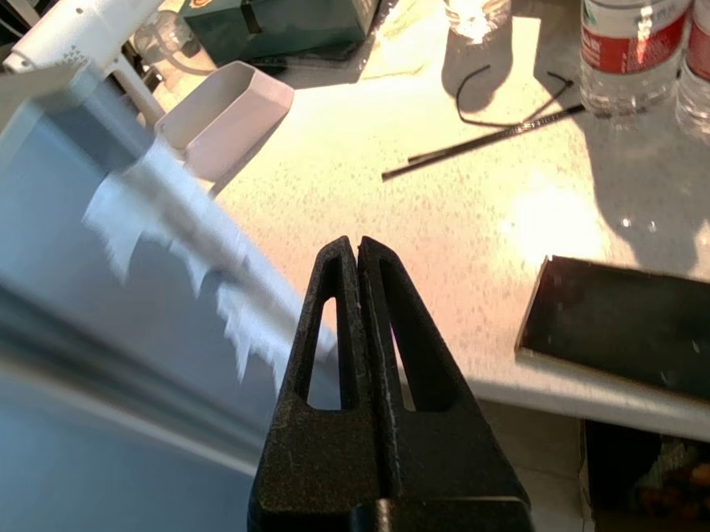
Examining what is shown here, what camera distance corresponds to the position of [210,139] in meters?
0.59

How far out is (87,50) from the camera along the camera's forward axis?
0.56 metres

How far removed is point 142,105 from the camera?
25.51 inches

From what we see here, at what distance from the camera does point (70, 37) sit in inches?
21.36

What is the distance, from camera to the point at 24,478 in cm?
69.9

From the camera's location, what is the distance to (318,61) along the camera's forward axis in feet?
2.26

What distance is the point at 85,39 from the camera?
55.3 cm

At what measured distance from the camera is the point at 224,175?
2.052 feet
